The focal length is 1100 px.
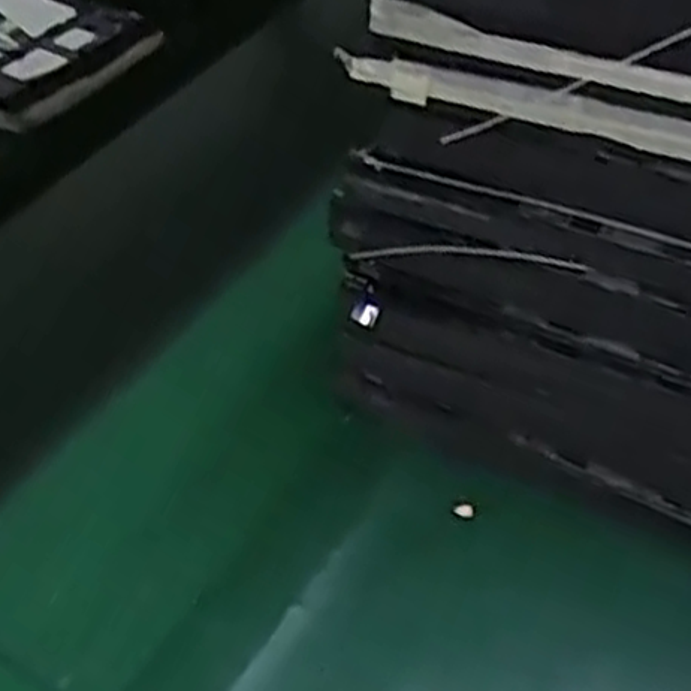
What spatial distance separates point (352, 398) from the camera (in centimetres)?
54.0

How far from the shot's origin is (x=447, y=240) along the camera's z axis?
1.499 ft

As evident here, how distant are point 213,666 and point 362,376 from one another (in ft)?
0.495

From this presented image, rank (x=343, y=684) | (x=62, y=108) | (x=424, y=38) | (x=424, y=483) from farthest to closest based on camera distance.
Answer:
(x=62, y=108) → (x=424, y=483) → (x=343, y=684) → (x=424, y=38)

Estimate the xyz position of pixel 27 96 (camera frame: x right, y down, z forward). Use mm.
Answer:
(-234, -184, 786)

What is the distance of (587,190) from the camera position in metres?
0.428

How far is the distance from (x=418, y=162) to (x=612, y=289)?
9.6cm

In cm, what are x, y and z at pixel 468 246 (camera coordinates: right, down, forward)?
(5.0, -4.1, 45.3)

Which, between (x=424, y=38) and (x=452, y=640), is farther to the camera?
(x=452, y=640)

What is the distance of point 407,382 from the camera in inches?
20.65

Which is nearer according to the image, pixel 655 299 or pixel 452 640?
pixel 655 299

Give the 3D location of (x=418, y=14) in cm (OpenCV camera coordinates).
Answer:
(2.7, -12.4, 40.6)

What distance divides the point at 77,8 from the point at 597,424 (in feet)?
1.928

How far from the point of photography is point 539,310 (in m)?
0.457

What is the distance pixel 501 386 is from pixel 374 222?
3.78 inches

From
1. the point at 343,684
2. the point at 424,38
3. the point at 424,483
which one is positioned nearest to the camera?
the point at 424,38

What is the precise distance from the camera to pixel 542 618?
0.482 metres

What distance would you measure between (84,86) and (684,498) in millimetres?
529

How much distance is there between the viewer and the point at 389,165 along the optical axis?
467mm

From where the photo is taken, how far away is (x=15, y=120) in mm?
778

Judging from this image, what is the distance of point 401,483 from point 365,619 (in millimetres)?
73

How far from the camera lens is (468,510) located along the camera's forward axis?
1.701 ft
